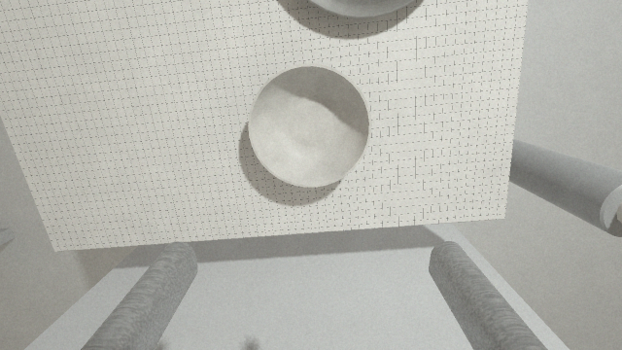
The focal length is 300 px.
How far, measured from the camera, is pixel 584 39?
1085 mm

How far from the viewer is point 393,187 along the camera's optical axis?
17.20 inches

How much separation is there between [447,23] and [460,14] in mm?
18

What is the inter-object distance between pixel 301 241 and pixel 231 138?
0.32 metres

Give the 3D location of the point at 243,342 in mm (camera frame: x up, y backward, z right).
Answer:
(-232, -412, -93)

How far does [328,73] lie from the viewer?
357 millimetres

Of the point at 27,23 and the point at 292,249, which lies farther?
the point at 292,249

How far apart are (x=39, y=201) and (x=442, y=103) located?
24.19 inches

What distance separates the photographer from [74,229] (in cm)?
47.3

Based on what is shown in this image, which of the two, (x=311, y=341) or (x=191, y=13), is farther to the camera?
(x=311, y=341)

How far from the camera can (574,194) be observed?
463 mm

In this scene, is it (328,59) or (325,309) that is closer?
(328,59)

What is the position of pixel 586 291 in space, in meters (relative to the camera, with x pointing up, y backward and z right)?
(-0.547, -1.403, 1.298)

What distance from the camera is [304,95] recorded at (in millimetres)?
396

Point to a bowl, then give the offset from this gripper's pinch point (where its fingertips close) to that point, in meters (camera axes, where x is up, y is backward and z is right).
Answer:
[309, 125], offset (0.098, -0.299, -0.003)

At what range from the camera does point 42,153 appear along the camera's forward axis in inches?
17.17

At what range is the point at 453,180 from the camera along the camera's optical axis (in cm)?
43.1

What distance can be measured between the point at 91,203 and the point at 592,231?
180.4 cm
